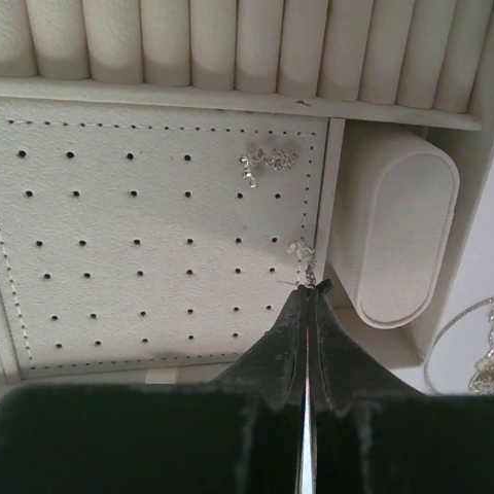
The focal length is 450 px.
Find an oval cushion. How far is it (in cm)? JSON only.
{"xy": [391, 231], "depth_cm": 15.1}
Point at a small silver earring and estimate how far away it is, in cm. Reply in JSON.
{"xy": [311, 273], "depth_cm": 16.2}
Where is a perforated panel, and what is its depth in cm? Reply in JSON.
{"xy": [109, 237], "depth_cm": 14.0}
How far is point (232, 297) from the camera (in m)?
0.16
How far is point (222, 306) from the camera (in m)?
0.16
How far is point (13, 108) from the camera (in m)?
0.12
